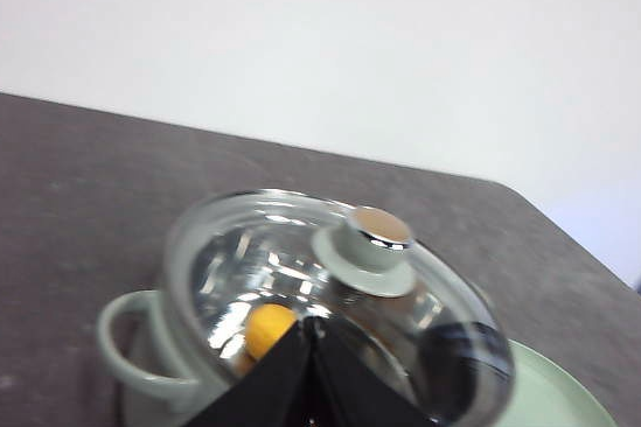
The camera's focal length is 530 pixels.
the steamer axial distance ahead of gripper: 12.4 centimeters
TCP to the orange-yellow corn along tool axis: 19.9 centimeters
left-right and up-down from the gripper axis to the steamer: left: 6.4 centimeters; down: 7.9 centimeters
